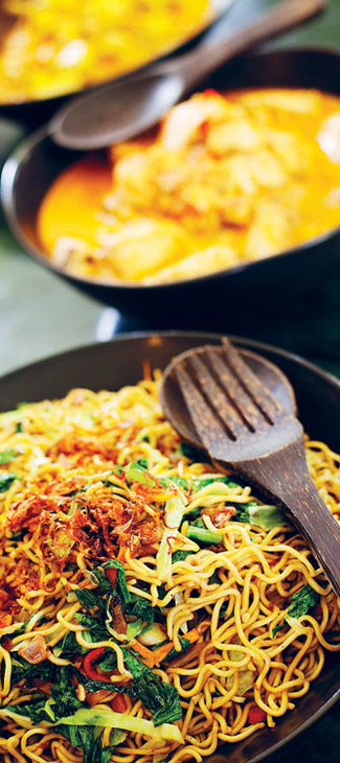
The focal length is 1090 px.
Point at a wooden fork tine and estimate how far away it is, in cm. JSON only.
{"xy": [199, 409], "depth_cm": 57.7}
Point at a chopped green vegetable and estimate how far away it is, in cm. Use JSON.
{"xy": [121, 723], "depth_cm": 48.4}
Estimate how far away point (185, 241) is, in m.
0.769
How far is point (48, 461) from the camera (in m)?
0.577
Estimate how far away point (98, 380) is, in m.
0.659
